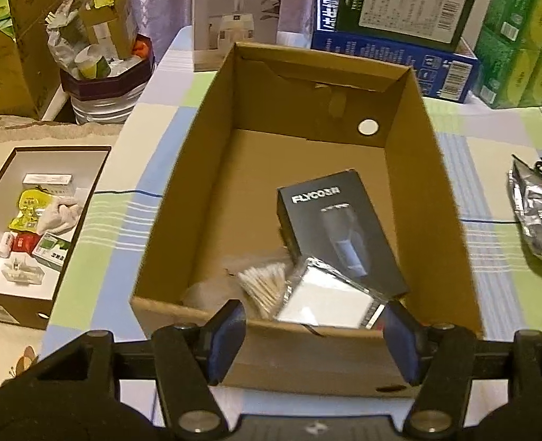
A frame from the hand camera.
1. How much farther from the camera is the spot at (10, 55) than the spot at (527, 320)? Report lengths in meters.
0.48 metres
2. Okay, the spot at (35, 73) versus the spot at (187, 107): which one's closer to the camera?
the spot at (187, 107)
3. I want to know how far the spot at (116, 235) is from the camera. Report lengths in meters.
0.40 metres
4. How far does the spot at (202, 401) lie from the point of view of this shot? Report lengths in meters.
0.07 metres
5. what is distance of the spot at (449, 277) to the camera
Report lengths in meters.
0.27 metres
